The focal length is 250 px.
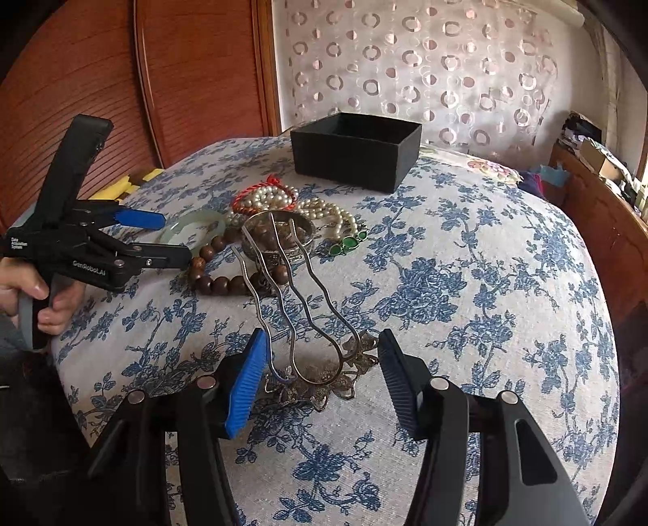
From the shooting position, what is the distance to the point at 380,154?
22.1cm

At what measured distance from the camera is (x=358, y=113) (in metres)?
1.82

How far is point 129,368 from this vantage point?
125 mm

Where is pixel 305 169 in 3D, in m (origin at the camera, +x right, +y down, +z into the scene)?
(-0.020, -0.124, 0.281)

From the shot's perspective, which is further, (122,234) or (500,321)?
(122,234)

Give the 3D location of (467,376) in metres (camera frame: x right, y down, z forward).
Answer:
(0.083, 0.059, 0.117)

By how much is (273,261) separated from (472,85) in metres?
2.13

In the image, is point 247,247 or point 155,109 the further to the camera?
point 155,109

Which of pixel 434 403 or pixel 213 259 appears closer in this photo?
pixel 434 403

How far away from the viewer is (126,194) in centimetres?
51.5

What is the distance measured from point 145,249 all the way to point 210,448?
5.81 inches

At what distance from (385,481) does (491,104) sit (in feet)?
7.30

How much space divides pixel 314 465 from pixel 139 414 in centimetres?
8.2

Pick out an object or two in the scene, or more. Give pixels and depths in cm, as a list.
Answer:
- metal hair fork (308, 317): 15.0 cm

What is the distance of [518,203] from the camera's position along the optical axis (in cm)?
24.3

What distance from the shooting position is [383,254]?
0.614 feet

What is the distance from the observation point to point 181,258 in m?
0.17

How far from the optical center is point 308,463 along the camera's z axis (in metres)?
0.09
